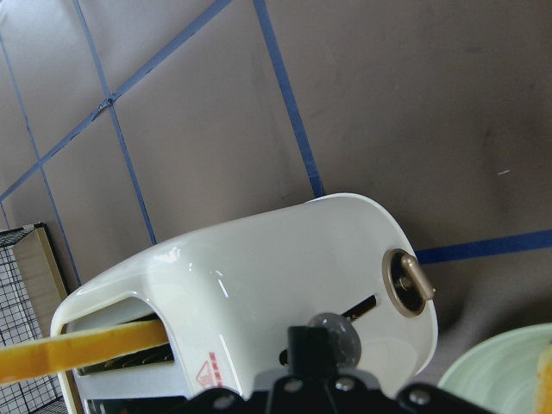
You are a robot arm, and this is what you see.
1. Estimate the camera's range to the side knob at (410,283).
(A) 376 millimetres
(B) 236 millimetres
B
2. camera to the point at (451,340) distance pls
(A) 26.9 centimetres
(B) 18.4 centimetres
A
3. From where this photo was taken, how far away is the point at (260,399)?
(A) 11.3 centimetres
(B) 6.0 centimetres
A
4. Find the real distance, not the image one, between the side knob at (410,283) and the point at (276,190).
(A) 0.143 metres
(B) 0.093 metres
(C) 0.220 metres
A
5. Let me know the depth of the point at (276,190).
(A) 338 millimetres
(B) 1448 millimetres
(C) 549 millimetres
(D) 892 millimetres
A
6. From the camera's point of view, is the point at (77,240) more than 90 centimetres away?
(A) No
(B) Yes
A
